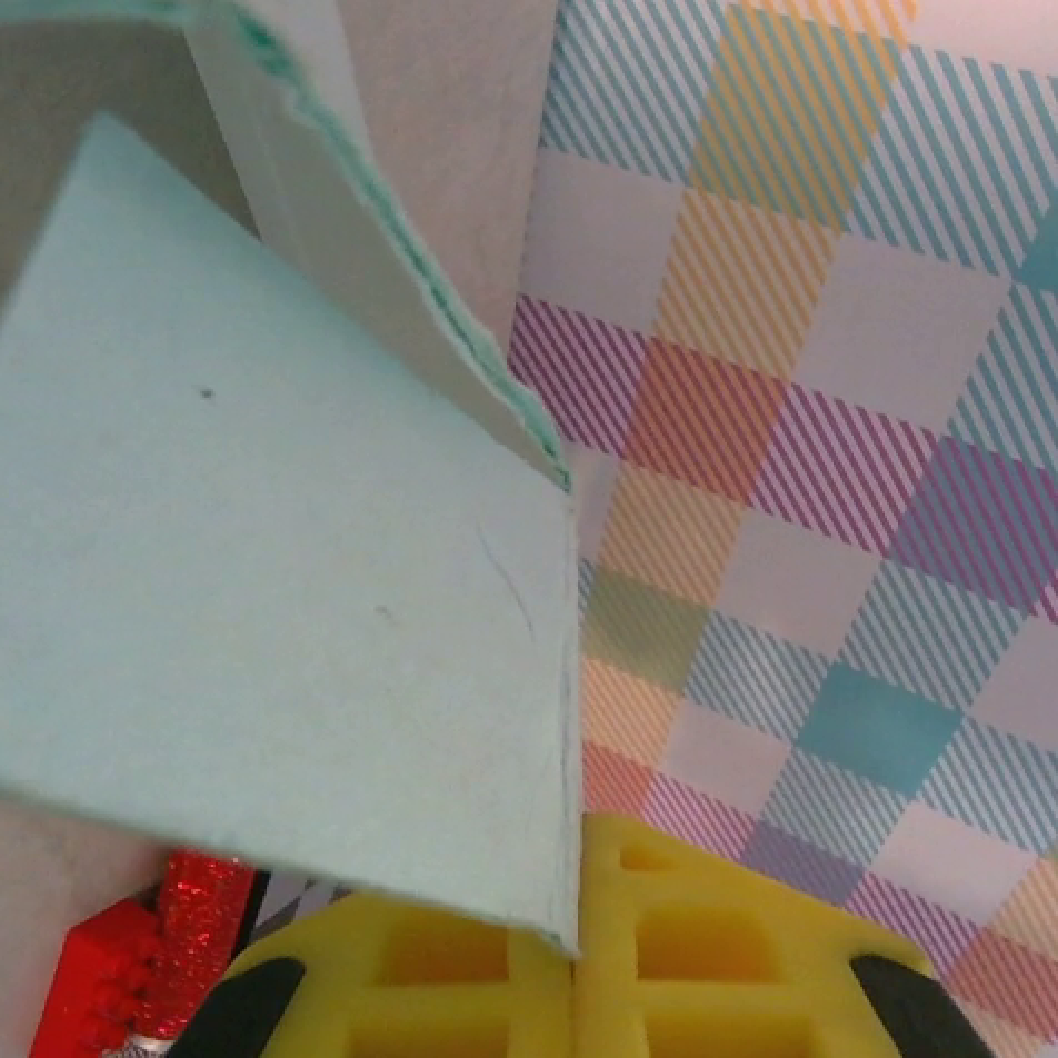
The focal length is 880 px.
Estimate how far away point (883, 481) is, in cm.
50.8
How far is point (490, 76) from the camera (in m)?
0.40
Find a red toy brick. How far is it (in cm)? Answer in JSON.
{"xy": [101, 972], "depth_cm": 35.5}
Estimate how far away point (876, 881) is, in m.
0.67
